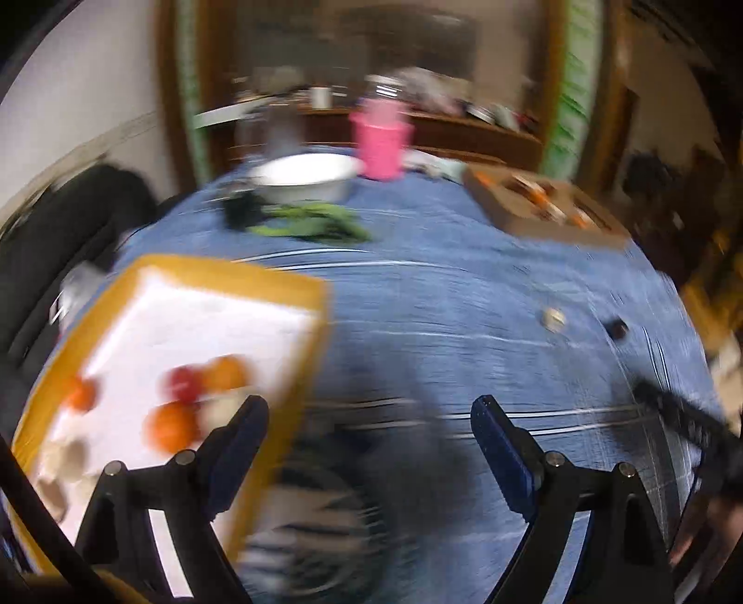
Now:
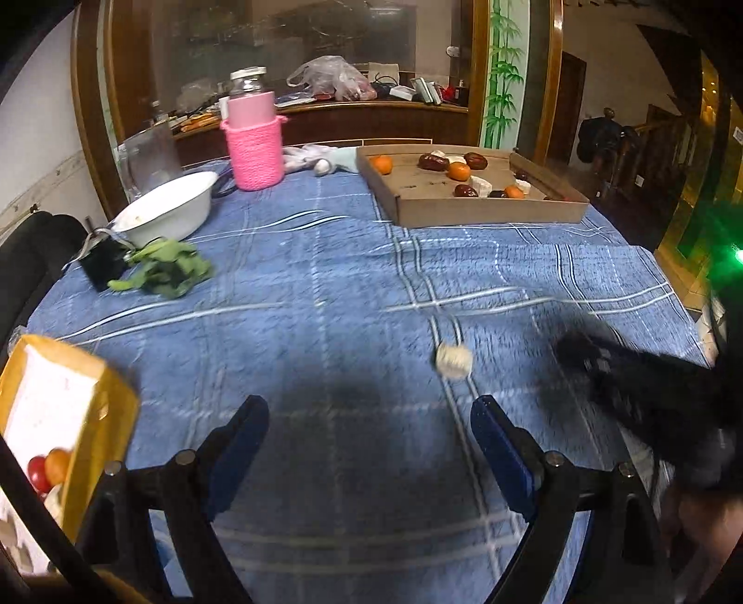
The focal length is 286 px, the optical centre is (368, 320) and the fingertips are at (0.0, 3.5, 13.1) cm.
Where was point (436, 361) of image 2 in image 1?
[544, 320]
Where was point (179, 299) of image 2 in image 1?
[355, 250]
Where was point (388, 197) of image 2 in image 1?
[497, 209]
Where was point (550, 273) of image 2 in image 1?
[601, 282]
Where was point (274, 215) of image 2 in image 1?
[404, 203]
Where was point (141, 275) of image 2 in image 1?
[306, 226]
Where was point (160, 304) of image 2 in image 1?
[338, 250]
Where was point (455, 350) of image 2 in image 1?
[554, 315]
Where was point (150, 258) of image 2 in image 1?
[315, 214]
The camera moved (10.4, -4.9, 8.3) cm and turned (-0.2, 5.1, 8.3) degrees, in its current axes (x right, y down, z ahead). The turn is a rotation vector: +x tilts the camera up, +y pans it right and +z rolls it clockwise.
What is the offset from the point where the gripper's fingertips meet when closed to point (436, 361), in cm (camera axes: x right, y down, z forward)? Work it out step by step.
In image 1: (544, 320)
Lens distortion: too large to triangulate
Depth: about 17.1 cm
Right of the camera: about 4.1 cm
Down from the camera: about 2.6 cm
Offset = (right, down, depth) - fingertips = (4.1, 2.6, 17.1) - (0.0, 3.5, 13.1) = (4.1, -0.9, 4.0) cm
Would the fingertips close on that exact spot? no
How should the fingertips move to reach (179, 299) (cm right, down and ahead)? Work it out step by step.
In image 1: (355, 250)
Lens distortion: too large to triangulate
Depth: about 19.7 cm
Right of the camera: about -15.5 cm
Down from the camera: about -1.7 cm
Offset = (right, down, depth) - fingertips = (-15.5, -1.7, 19.7) - (0.0, 3.5, 13.1) = (-15.5, -5.2, 6.6) cm
Would the fingertips close on that exact spot? no
